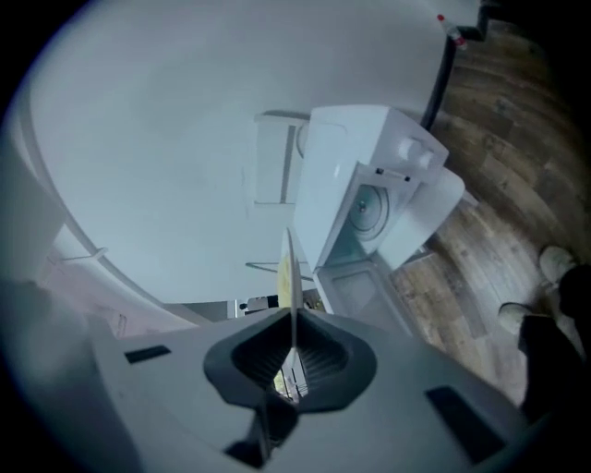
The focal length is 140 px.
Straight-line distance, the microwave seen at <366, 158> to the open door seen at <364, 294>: 36.5 cm.
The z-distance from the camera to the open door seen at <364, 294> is 37.8 cm.
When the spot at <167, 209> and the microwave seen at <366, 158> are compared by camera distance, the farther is the spot at <167, 209>.
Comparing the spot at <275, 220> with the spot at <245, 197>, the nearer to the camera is the spot at <245, 197>.
